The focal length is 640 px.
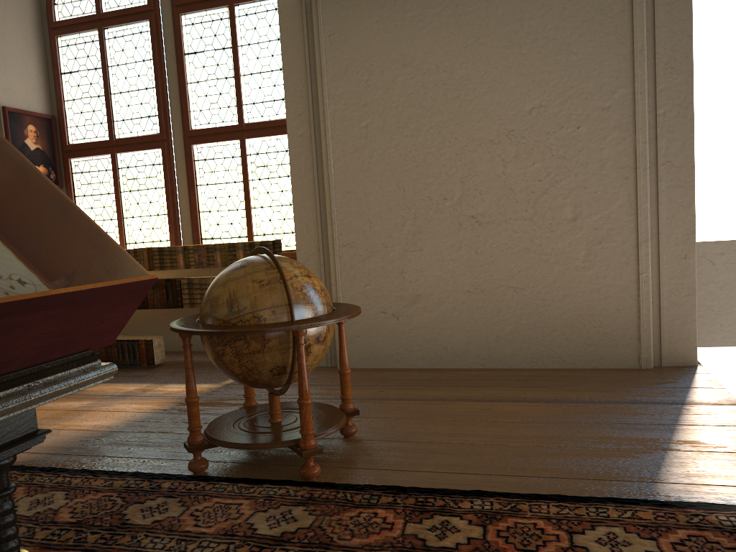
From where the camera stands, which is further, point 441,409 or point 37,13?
point 37,13

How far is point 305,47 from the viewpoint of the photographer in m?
6.81

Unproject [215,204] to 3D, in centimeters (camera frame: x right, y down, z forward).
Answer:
(-198, -110, 830)

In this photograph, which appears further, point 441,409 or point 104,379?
point 441,409

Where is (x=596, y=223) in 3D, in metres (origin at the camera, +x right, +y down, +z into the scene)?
(2.20, -0.62, 6.11)

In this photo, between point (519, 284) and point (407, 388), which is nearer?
point (407, 388)

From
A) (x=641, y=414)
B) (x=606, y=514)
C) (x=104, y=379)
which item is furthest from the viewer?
(x=641, y=414)

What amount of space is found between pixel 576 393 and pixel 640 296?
132 centimetres

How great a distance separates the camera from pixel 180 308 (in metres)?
8.64

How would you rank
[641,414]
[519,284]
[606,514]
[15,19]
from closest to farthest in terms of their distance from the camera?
[606,514]
[641,414]
[519,284]
[15,19]

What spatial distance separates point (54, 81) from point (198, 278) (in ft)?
11.9

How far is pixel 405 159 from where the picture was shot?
6555mm

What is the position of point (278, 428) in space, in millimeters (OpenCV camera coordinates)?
(-595, 931, 4237)

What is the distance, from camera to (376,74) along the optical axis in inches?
258

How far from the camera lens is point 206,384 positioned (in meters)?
6.66

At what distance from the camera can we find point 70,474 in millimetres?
4235

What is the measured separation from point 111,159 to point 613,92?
249 inches

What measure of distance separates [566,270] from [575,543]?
12.2 feet

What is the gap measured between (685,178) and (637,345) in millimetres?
1626

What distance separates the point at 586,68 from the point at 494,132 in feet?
3.30

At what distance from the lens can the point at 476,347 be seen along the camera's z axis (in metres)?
6.57

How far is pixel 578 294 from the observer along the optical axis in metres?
6.23

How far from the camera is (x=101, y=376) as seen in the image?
1793 millimetres
